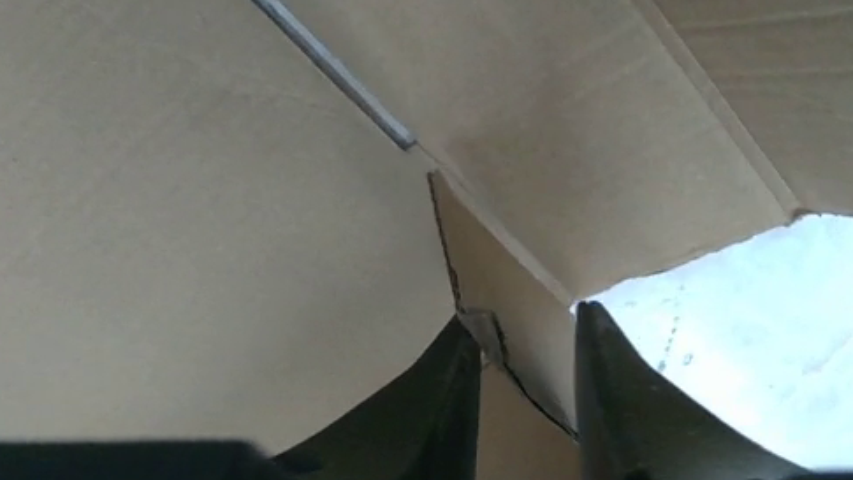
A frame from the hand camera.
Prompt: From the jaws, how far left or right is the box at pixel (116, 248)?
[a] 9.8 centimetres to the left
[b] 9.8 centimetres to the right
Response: a

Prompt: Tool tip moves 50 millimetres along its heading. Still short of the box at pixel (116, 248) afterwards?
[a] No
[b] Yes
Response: a

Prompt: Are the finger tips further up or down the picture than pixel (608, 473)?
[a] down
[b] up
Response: b

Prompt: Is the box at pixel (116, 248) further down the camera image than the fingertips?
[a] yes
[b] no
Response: b

